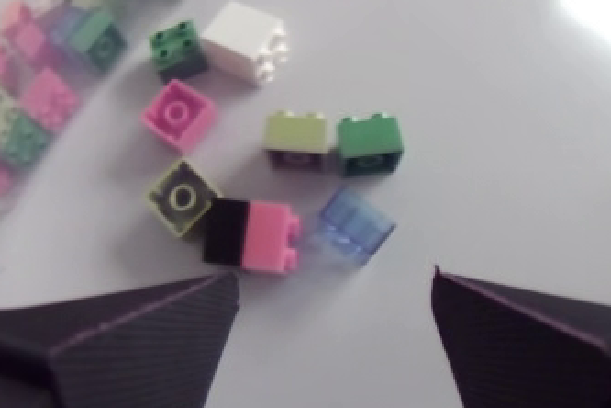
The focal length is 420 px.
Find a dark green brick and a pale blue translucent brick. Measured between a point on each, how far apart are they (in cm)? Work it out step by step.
Dark green brick: pixel (369, 144), depth ≈ 20.4 cm
Pale blue translucent brick: pixel (355, 223), depth ≈ 19.0 cm
Difference in the image plane ≈ 3.8 cm
Depth difference = 20.4 - 19.0 = 1.4 cm
Straight-line distance = sqrt(difference in the image plane^2 + depth difference^2) = sqrt(3.8^2 + 1.4^2) = 4.0 cm
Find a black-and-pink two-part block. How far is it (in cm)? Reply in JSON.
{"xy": [252, 234], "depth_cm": 18.8}
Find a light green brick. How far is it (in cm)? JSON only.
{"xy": [298, 136], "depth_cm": 20.4}
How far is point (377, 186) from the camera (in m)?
0.23
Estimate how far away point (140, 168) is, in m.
0.23
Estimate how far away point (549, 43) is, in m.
0.27
